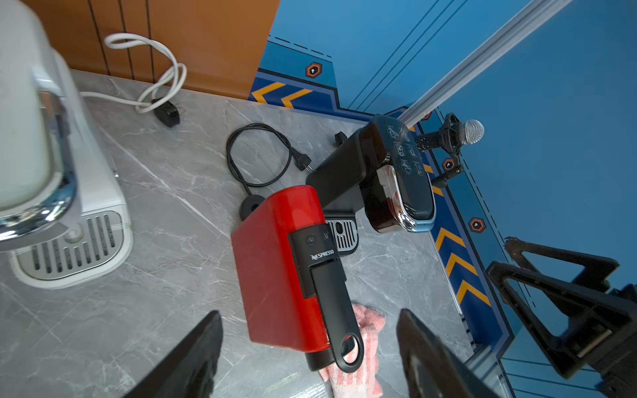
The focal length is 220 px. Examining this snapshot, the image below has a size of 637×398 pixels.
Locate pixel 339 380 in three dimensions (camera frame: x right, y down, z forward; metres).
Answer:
(0.050, 0.307, 0.393)

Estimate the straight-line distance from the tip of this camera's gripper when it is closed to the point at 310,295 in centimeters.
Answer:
16.5

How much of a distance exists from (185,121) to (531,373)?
1.033 meters

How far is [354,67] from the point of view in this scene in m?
0.589

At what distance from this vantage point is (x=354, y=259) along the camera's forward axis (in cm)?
54.0

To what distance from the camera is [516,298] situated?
19.4cm

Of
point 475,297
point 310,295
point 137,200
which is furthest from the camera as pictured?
point 475,297

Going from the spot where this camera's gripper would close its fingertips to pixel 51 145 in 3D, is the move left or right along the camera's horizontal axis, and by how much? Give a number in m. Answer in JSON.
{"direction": "left", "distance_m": 0.185}

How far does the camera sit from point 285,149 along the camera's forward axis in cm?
56.4

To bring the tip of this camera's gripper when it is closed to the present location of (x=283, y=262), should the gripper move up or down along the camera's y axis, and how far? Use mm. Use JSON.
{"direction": "down", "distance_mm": 26}

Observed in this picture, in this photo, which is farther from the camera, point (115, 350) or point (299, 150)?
point (299, 150)

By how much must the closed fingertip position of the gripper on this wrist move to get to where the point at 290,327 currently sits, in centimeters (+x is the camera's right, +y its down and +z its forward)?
(-2.5, 9.6, 16.9)

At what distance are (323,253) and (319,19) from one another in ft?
1.450

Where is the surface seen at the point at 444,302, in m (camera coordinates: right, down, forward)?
(0.383, 0.288, 0.641)

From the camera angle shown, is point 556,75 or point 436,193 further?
point 436,193

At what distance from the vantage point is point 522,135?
1.944 feet

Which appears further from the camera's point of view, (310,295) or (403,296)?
(403,296)

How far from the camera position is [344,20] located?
0.470 metres

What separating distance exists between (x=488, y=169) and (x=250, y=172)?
26.66 inches

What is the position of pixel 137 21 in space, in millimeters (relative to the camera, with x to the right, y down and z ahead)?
(-293, -275, 374)

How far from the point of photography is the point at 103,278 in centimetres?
31.4

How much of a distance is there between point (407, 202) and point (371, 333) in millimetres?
258

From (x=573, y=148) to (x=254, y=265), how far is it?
0.748 m

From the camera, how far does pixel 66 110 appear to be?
18.6 centimetres

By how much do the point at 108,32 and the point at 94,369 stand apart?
0.479 metres

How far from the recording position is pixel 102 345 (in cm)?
29.0

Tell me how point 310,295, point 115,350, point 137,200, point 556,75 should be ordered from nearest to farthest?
1. point 310,295
2. point 115,350
3. point 137,200
4. point 556,75
